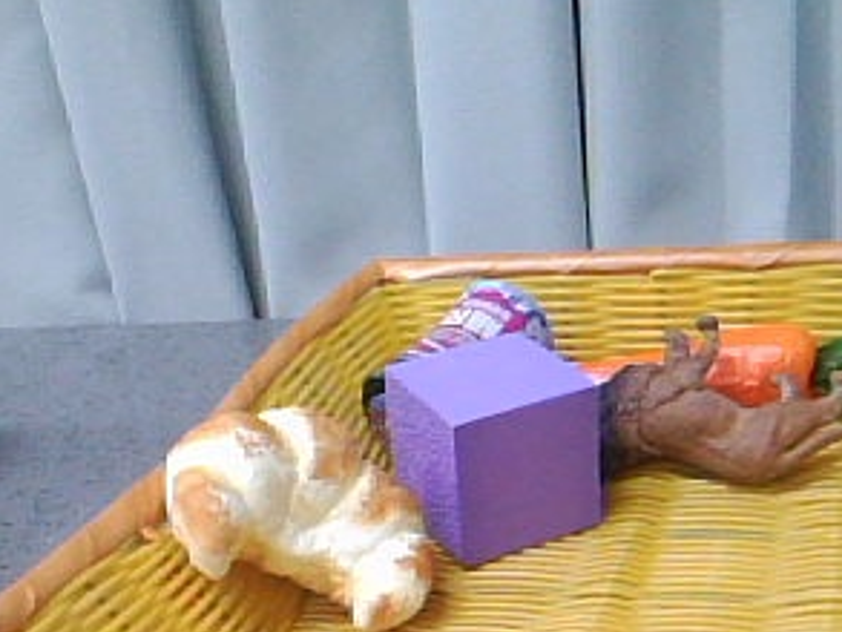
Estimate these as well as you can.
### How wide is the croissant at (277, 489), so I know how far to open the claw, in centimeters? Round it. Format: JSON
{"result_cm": 6}

